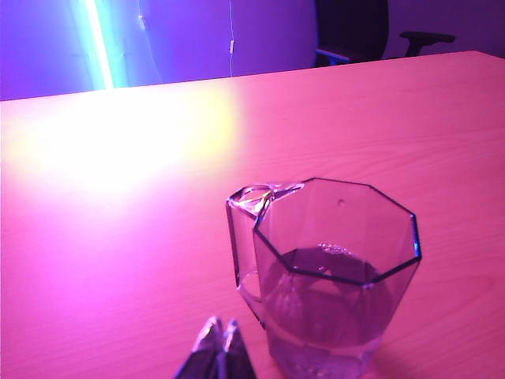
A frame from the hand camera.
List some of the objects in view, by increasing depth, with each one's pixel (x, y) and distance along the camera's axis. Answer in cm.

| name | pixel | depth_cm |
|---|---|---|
| clear glass mug | [325, 266] | 22.9 |
| black office chair | [349, 31] | 156.3 |
| neon tube light | [99, 35] | 157.3 |

